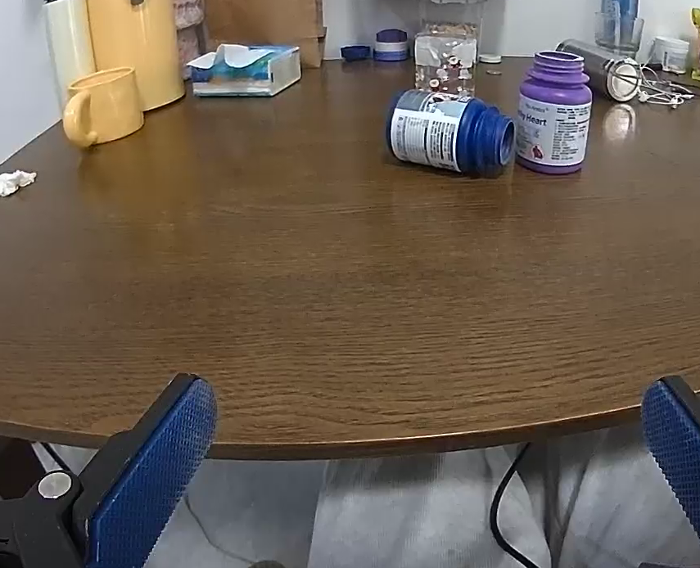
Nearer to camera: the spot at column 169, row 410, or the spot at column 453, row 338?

The spot at column 169, row 410, it seems.

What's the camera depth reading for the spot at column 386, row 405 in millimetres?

Looks like 225 mm.

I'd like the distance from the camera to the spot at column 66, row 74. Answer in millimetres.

551 mm or so.

